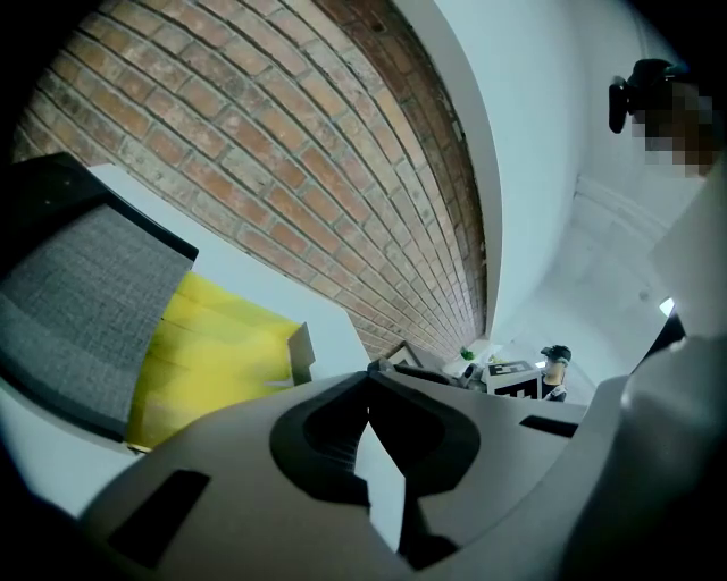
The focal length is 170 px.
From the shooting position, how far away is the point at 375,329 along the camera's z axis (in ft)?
2.640

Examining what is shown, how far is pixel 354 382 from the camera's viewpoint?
9.0 centimetres

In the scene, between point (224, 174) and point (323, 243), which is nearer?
point (224, 174)

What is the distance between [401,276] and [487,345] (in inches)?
94.55

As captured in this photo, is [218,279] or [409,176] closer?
[218,279]

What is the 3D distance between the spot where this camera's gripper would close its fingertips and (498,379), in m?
0.141

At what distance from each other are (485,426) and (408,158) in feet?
1.752

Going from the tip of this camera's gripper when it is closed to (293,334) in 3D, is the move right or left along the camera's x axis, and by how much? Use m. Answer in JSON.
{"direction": "left", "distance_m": 0.127}

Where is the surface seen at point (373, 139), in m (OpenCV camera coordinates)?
(0.021, -0.355, 0.327)

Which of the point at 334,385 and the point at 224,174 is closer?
the point at 334,385

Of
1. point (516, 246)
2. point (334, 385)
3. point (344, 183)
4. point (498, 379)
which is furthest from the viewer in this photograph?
point (516, 246)

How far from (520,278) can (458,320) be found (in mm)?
602

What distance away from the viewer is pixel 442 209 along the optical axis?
54.0cm

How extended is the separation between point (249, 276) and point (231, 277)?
4.8cm

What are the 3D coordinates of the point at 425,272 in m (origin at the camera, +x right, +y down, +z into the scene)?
(0.263, -0.071, 0.711)

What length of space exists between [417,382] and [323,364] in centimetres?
26.6

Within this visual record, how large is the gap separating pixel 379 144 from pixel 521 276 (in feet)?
4.518

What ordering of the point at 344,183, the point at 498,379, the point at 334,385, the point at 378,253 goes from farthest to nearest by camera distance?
1. the point at 378,253
2. the point at 344,183
3. the point at 498,379
4. the point at 334,385

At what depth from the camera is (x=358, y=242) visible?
0.487 m

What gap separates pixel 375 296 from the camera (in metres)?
0.663

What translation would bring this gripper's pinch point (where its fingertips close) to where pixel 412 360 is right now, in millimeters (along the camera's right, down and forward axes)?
(277, 364, 831)

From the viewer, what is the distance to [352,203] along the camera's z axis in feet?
1.350

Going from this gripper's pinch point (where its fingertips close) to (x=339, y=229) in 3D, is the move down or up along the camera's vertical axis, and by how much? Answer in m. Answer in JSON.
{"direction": "up", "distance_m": 0.213}

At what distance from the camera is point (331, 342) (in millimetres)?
395

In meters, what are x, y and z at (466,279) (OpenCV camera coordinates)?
(0.600, -0.056, 0.919)

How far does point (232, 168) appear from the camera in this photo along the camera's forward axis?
25.0 centimetres

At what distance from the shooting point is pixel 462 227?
640 millimetres
